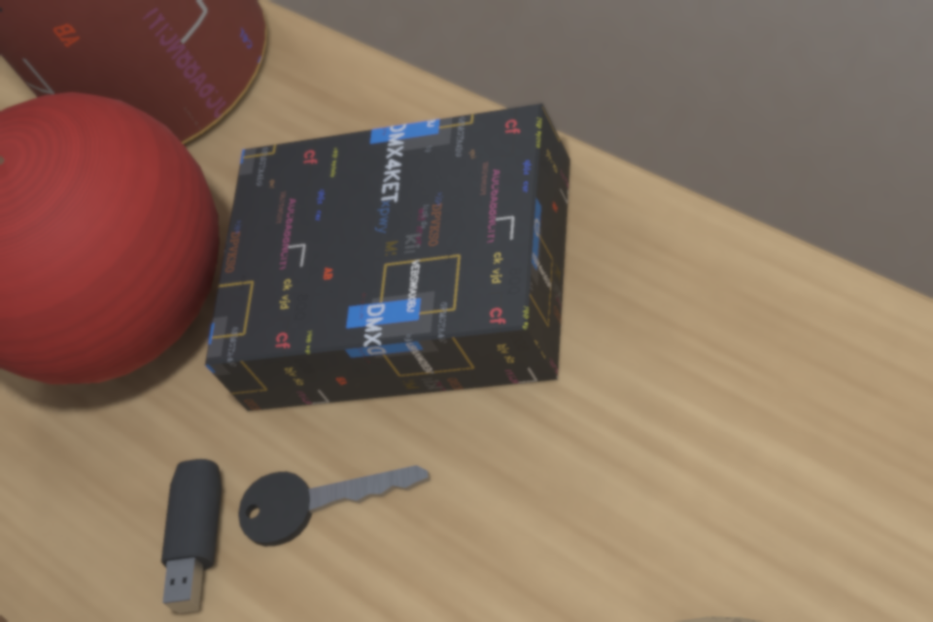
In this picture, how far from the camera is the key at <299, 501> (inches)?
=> About 18.5 in.
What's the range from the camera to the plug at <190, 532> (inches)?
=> About 18.4 in.
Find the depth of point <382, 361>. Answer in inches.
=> About 18.2 in.
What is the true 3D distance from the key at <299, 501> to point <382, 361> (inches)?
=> About 1.7 in.
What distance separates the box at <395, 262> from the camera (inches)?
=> About 18.4 in.
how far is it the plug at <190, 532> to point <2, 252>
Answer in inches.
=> About 3.4 in.
